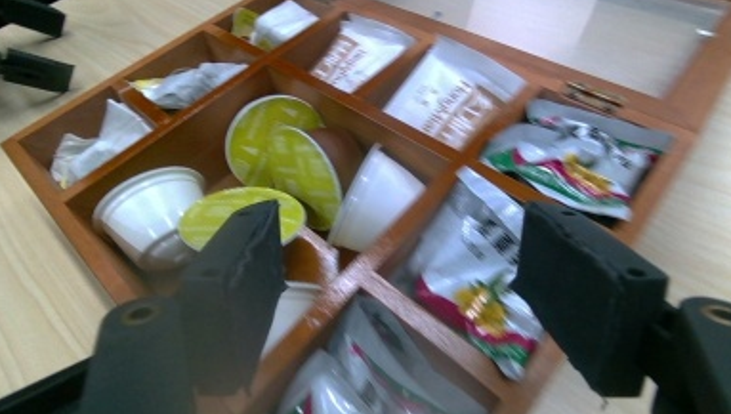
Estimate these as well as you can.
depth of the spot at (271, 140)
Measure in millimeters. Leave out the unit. 206
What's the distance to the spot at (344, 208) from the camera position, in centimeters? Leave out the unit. 16.7
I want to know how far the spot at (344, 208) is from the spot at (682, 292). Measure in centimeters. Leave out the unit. 15.1
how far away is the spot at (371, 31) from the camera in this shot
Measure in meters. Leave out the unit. 0.240
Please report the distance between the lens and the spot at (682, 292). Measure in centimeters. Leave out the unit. 17.9
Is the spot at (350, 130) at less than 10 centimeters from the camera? no
